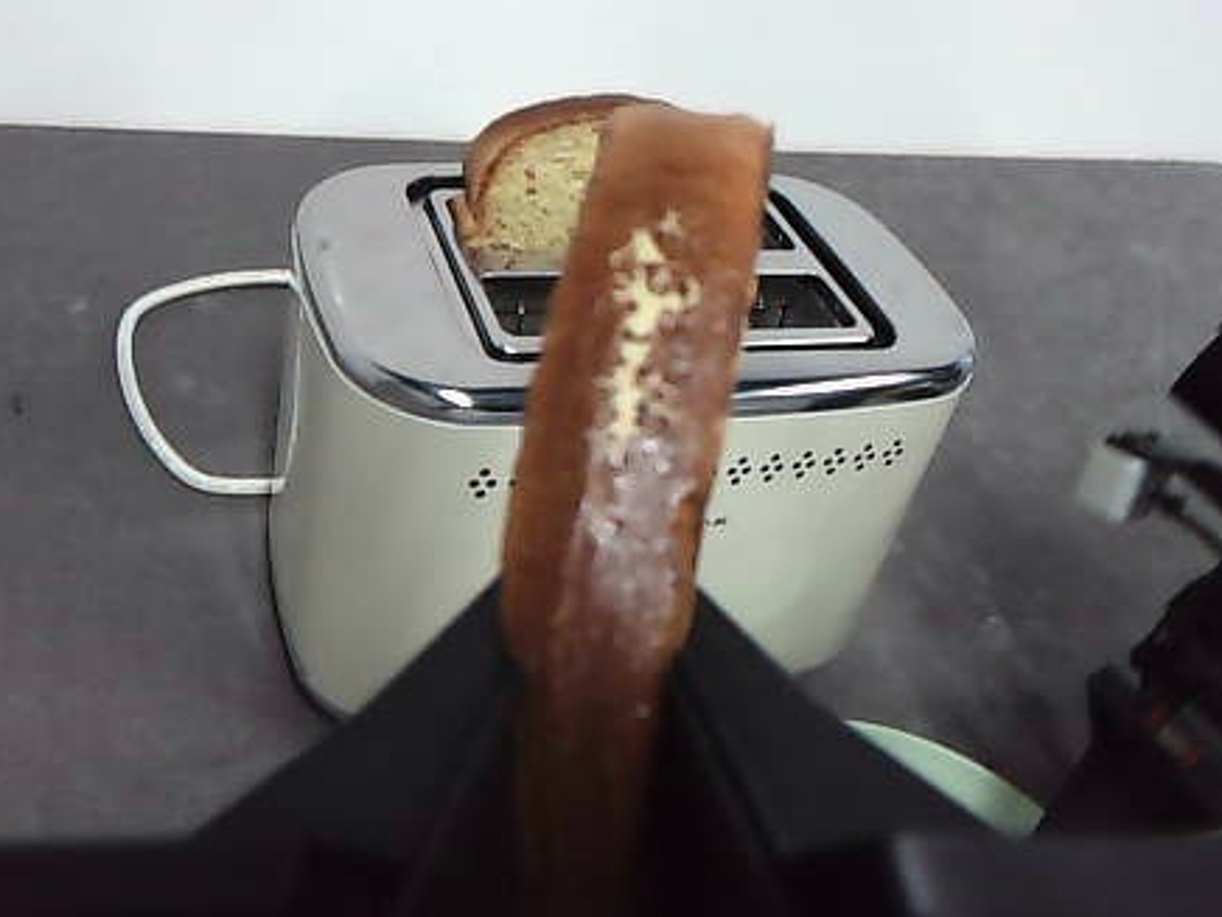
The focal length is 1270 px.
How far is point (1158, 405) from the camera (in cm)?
80.2
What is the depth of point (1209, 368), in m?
0.41
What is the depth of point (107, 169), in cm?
79.8
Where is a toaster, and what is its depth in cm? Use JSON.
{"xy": [410, 363], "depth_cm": 40.2}
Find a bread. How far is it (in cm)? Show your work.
Position in the image: (629, 405)
Endpoints: (505, 534), (692, 569)
Size in pixels = sqrt((692 - 505)^2 + (569 - 534)^2) = 190 px
Physical size: about 1.5 cm
Depth = focal length * physical size / size in pixels = 1270 * 1.5 / 190 = 10.0 cm
